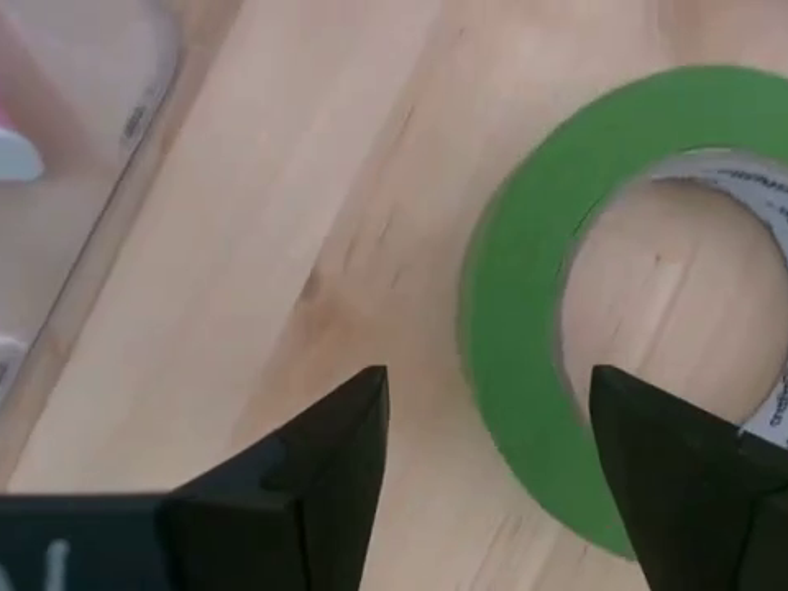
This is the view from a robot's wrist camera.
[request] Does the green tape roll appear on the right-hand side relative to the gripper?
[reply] yes
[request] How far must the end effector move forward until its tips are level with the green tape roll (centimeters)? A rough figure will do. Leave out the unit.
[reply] 5
